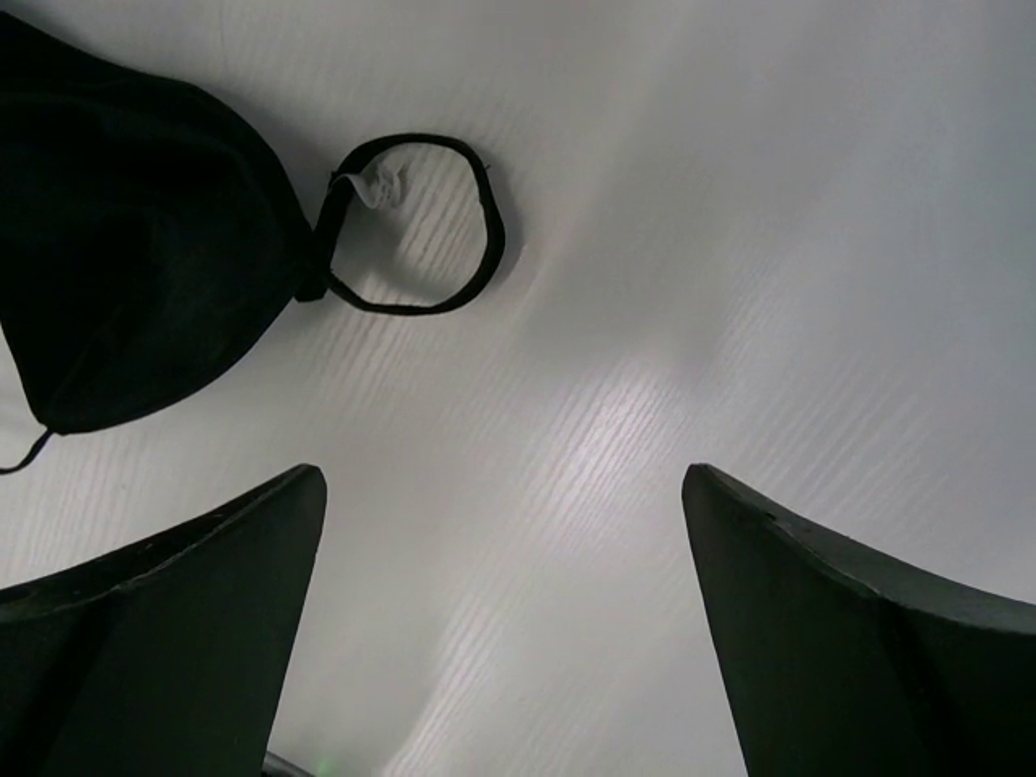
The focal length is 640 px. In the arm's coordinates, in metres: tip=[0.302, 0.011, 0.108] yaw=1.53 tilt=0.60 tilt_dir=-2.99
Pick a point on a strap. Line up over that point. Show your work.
Strap: pixel (340, 195)
Going straight down, the gripper lands at: (536, 378)
Gap right in the image ≈ -0.070 m
Gap up in the image ≈ 0.065 m
Image right, in the arm's axes = (cos(yaw), sin(yaw)) = (cos(1.53), sin(1.53)) = (0.041, 0.999)
Image up, in the arm's axes = (-sin(yaw), cos(yaw)) = (-0.999, 0.041)
Move = gap right * image right + gap up * image up = -0.070 * (0.041, 0.999) + 0.065 * (-0.999, 0.041) = (-0.068, -0.067) m
New position = tip + move = (0.302, 0.011) + (-0.068, -0.067) = (0.234, -0.056) m
Distance to move = sqrt((-0.068)^2 + (-0.067)^2) = 0.095 m
Already lined up (within 0.02 m)? 0.095 >= 0.02, so no
